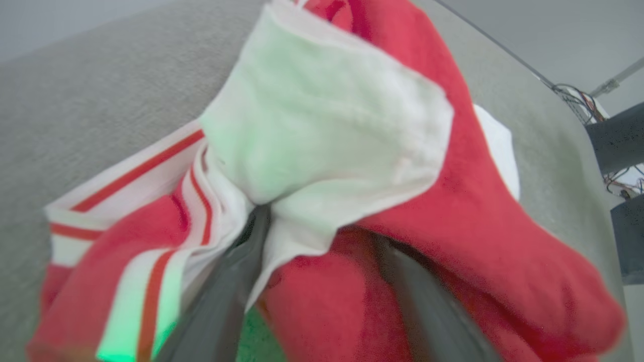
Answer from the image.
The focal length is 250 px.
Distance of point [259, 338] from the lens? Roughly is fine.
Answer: Somewhere near 9 cm.
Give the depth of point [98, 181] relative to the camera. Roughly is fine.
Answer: Approximately 10 cm.
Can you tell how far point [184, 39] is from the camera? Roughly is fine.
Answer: Roughly 15 cm from the viewpoint.
